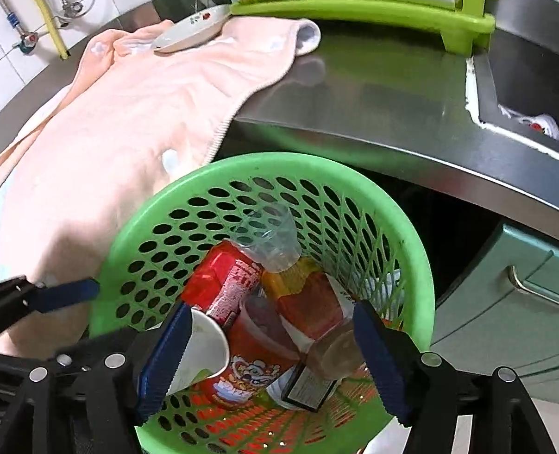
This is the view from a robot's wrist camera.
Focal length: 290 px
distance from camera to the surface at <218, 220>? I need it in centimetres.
30.6
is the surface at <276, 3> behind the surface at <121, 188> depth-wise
yes
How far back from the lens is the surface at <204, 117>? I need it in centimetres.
26.7
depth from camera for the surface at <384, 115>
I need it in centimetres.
21.9
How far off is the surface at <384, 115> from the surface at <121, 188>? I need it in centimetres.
24.7
